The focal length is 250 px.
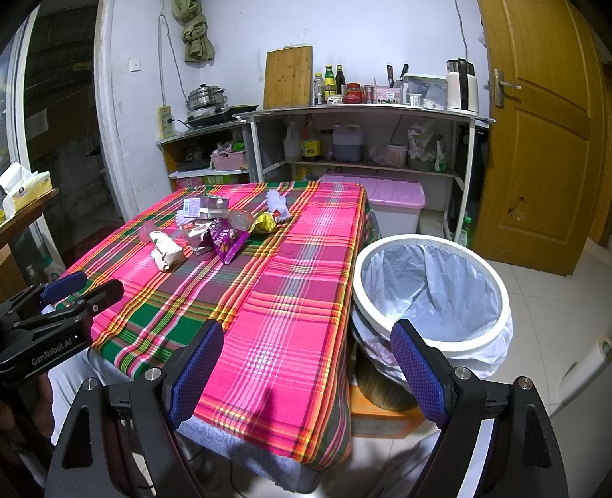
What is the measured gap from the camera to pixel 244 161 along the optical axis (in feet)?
3.905

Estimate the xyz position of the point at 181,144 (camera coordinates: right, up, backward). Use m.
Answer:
(-0.842, 0.715, -1.404)

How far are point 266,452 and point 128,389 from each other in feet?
0.415

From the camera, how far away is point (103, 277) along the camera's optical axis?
328mm

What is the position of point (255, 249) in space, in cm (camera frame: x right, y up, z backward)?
(-7.5, -0.1, -36.2)

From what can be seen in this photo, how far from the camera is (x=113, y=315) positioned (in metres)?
0.248

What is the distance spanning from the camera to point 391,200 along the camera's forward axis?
0.984 m

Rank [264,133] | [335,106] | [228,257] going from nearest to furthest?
[228,257] < [335,106] < [264,133]

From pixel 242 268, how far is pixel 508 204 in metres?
1.245

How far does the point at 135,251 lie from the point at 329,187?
0.457m

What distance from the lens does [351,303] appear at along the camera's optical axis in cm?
30.3

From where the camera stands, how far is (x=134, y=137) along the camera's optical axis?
112.4 cm

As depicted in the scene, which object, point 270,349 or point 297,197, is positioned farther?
point 297,197

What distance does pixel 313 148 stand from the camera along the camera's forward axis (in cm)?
133.4

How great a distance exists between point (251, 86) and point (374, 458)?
78.04 inches

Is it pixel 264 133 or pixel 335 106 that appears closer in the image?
pixel 335 106

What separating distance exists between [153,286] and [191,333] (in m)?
0.129

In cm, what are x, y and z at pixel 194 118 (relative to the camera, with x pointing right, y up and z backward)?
(-64.3, 75.9, -117.3)

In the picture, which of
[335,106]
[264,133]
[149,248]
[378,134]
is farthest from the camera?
[378,134]

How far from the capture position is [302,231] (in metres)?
0.398

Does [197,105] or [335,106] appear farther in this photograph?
[197,105]

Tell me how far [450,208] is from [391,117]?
630 millimetres

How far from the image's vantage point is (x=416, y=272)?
1.399 feet
